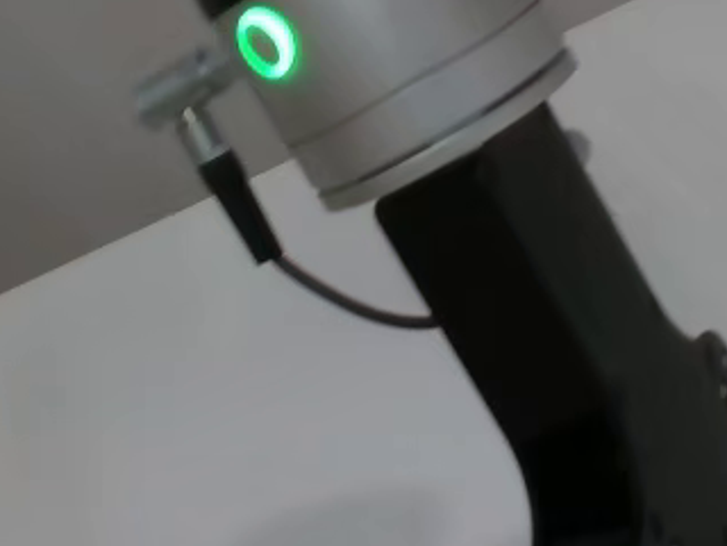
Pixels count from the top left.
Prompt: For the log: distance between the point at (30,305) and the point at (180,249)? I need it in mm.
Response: About 79 mm.

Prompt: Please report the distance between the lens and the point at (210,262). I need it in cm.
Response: Close to 69.4 cm.

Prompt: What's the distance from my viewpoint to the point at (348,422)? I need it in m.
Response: Approximately 0.553 m.

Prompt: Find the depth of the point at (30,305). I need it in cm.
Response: 71.6 cm, roughly.

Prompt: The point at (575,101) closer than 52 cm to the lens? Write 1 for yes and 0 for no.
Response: 0

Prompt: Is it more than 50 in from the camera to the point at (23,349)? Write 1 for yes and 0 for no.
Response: 0

